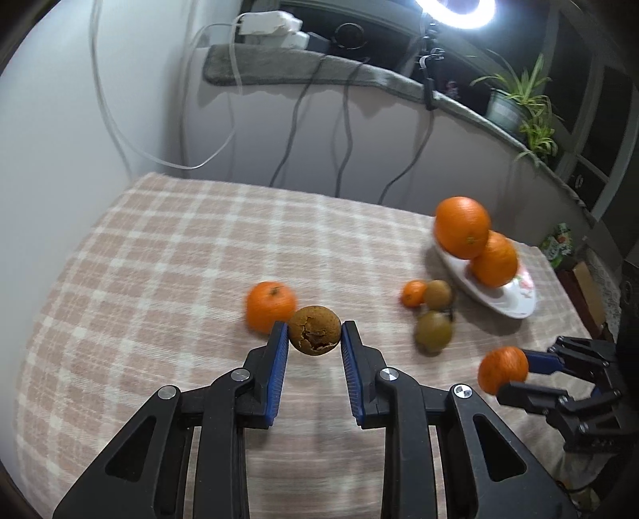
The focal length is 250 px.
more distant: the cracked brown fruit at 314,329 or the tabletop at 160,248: The tabletop
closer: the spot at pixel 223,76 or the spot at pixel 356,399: The spot at pixel 356,399
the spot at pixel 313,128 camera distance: 41.5 centimetres
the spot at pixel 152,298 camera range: 16.2 centimetres
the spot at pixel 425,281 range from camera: 24.5 centimetres
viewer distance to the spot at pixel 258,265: 21.2 centimetres
